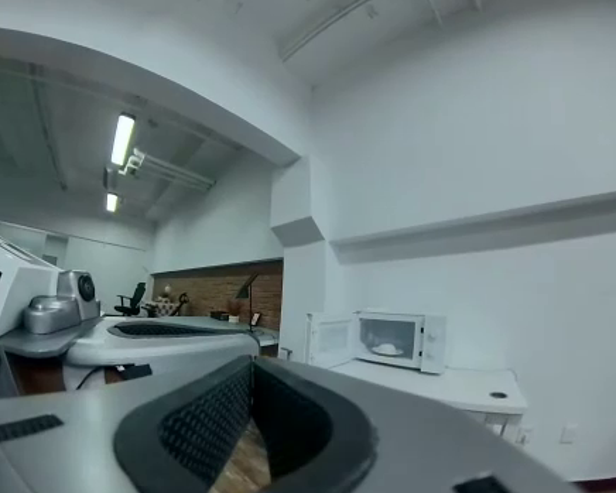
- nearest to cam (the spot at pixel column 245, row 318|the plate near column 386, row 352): plate near column 386, row 352
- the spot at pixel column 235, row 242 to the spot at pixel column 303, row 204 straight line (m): 1.2
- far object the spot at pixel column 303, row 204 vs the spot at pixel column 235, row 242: spot at pixel column 235, row 242
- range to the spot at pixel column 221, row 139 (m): 2.7
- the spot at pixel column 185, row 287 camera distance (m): 3.5
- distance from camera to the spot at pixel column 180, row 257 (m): 3.6
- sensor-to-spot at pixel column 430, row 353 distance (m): 0.8
